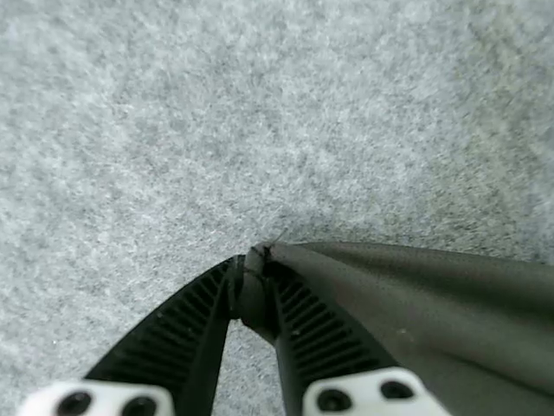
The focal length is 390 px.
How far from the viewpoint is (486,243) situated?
0.453ft

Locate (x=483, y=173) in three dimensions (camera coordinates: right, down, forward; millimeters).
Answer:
(72, -10, 132)

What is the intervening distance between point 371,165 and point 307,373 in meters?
0.08

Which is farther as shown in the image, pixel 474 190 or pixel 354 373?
pixel 474 190

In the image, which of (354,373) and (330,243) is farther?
(330,243)

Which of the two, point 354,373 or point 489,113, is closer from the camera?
point 354,373

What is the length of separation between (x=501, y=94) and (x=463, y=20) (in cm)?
2.6

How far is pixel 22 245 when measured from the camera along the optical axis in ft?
0.51

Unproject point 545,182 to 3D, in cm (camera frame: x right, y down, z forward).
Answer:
(9.3, -0.7, 13.1)

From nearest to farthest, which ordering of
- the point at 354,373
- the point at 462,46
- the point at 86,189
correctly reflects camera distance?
the point at 354,373 < the point at 462,46 < the point at 86,189

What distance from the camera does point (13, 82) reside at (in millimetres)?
137

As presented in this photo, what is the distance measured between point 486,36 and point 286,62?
61 millimetres

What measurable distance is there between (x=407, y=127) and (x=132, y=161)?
9.6 cm

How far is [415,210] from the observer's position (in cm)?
13.7

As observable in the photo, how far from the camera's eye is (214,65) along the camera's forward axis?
0.13 metres

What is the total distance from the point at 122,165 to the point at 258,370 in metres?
0.09

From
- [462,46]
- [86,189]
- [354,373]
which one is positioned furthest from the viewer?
[86,189]

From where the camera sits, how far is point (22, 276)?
0.524 feet

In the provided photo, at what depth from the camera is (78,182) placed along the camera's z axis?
146mm

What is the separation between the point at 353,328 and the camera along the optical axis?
0.306ft

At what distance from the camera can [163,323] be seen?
0.10 meters

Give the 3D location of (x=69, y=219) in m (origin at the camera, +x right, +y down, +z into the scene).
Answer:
(-0.075, 0.006, 0.150)
